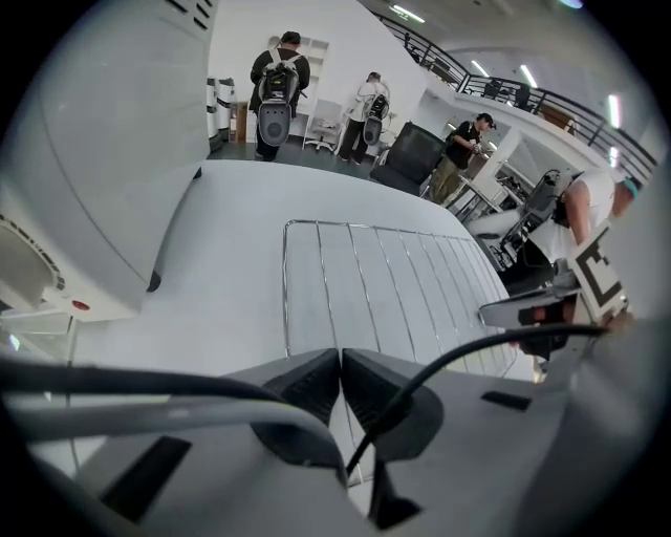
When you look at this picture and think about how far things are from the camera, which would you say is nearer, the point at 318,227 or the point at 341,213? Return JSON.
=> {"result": "point at 318,227"}
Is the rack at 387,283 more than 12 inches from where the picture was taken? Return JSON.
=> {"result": false}
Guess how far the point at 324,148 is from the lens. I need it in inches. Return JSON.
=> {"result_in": 101.7}
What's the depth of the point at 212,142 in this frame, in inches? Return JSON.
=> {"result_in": 59.2}
